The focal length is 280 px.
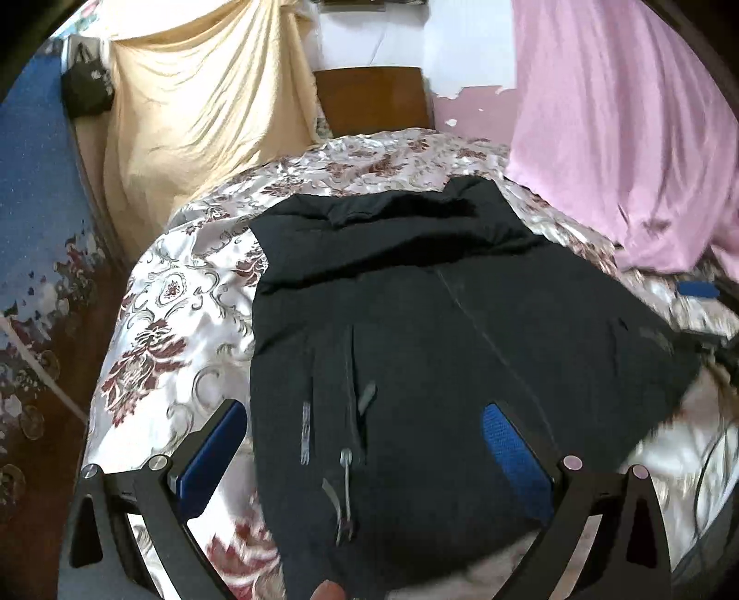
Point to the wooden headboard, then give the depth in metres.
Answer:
(374, 99), 1.382 metres

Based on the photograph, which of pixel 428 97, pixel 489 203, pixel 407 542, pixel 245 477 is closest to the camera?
pixel 407 542

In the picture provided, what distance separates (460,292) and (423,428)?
0.636 ft

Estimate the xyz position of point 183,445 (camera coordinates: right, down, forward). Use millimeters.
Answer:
(-58, 40, 71)

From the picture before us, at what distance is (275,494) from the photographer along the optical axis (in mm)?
167

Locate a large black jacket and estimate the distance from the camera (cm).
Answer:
(439, 323), 28.7 cm

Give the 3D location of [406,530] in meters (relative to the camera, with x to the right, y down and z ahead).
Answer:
(0.024, 0.125, 0.134)

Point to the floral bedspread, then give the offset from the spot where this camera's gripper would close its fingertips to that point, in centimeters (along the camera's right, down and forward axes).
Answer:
(184,295), offset (-29.7, -7.6, 27.0)

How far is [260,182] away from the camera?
79.9 cm

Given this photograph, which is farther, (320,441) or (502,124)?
(502,124)

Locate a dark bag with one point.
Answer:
[87,90]

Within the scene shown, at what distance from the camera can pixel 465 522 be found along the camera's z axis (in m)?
0.13

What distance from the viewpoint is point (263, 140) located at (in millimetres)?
1038

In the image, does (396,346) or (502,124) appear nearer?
(396,346)

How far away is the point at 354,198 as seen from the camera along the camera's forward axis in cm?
46.3

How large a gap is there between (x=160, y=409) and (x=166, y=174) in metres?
1.17

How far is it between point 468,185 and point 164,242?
684 millimetres

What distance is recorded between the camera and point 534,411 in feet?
0.63

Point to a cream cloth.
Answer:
(198,106)

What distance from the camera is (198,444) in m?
0.07

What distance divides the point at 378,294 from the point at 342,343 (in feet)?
0.31

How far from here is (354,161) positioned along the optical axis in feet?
3.45
